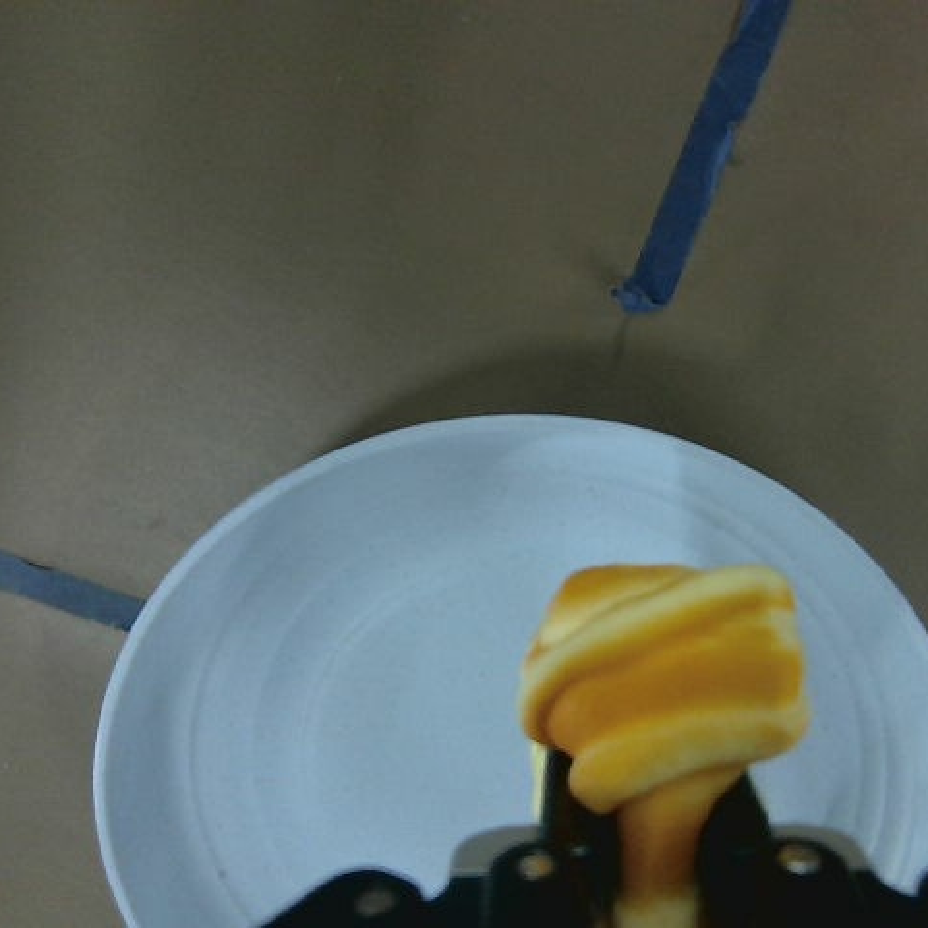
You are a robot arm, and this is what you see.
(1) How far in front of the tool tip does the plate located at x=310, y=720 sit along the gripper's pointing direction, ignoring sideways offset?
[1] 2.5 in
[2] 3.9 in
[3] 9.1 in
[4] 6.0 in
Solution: [1] 2.5 in
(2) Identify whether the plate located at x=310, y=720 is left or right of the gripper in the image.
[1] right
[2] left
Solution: [2] left
